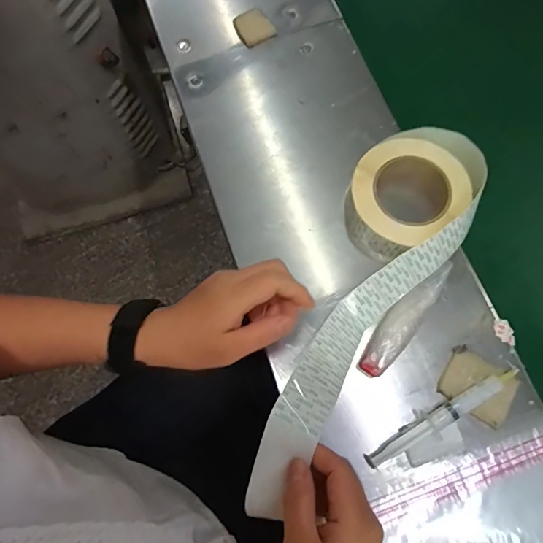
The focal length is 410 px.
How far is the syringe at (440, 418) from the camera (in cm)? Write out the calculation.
Edge pixels: (366, 462), (517, 370)
Real size ≈ 16.6 cm
Size in the image = √((517 − 366)² + (462 − 370)²) = 177 px
Distance = focal length × real size ÷ size in the image = 410 × 16.6 ÷ 177 = 38.5 cm
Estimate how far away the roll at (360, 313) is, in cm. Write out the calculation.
Edge pixels: (451, 130), (279, 518)
Real size ≈ 39.6 cm
Size in the image = √((451 − 279)² + (518 − 130)²) = 424 px
Distance = focal length × real size ÷ size in the image = 410 × 39.6 ÷ 424 = 38.3 cm
